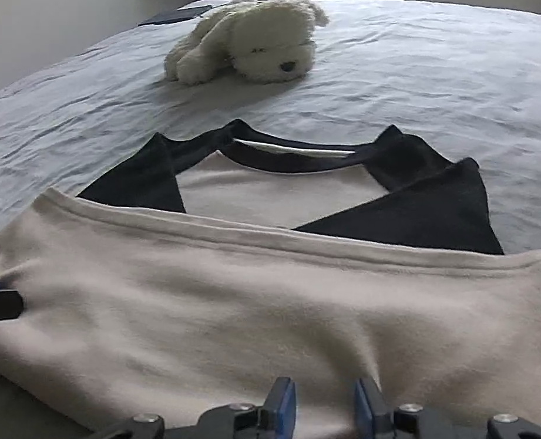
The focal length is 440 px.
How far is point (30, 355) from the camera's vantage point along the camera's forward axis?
19.4 centimetres

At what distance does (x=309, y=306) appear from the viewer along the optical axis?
0.195 meters

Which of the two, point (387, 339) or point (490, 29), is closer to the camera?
point (387, 339)

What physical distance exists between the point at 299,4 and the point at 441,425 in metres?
0.601

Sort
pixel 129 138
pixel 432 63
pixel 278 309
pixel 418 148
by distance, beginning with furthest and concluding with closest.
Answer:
pixel 432 63
pixel 129 138
pixel 418 148
pixel 278 309

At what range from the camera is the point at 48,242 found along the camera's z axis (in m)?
0.298

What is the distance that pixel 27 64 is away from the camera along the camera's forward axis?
66.68 inches

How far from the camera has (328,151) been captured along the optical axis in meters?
0.369

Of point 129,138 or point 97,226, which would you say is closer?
point 97,226

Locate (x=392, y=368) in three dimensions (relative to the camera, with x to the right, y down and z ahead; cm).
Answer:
(4.8, 6.0, 16.3)

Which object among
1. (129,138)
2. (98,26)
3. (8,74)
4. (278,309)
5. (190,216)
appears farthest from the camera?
(98,26)

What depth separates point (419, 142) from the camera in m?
0.337

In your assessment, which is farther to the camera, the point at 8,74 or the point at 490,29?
the point at 8,74

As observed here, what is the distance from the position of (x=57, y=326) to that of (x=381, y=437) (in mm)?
193

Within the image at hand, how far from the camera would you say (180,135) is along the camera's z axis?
18.46 inches

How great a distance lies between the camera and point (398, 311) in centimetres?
18.2

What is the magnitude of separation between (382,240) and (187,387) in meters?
0.142

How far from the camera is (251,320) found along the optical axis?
0.657 feet

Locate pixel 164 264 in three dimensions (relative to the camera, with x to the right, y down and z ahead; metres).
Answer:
(-0.063, 0.025, 0.252)

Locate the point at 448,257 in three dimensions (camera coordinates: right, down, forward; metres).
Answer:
(0.093, 0.019, 0.215)

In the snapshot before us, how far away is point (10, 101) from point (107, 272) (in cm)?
94.1

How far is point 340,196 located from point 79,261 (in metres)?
0.188

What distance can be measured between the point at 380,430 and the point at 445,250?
0.151 m
